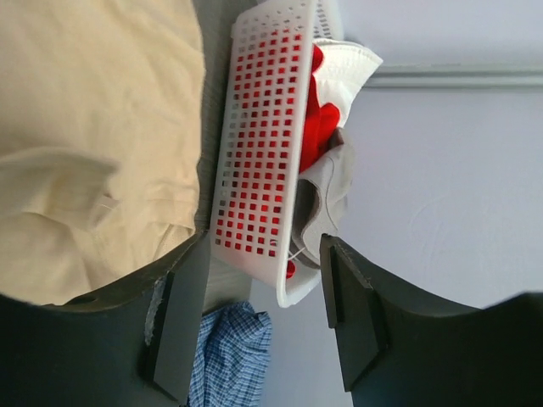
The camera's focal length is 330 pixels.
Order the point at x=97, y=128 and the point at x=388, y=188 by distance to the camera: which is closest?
point at x=97, y=128
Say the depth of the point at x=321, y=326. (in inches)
21.3
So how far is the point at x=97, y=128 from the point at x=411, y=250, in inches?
18.3
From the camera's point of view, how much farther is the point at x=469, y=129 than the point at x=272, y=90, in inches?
7.3
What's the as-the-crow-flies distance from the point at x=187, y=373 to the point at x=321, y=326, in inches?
18.3
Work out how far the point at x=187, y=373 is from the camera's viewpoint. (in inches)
4.4
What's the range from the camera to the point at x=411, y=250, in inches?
20.4
